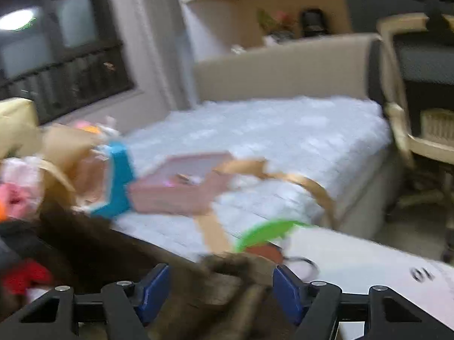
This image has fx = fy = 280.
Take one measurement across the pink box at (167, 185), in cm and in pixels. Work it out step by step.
Real size ~ 23.7 cm
Endpoints: (127, 189), (229, 181)
Apparent size = sqrt((229 - 127)**2 + (189 - 181)**2) = 102 px
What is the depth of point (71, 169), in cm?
68.5
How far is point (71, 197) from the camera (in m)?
0.70
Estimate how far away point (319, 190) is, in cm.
59.0
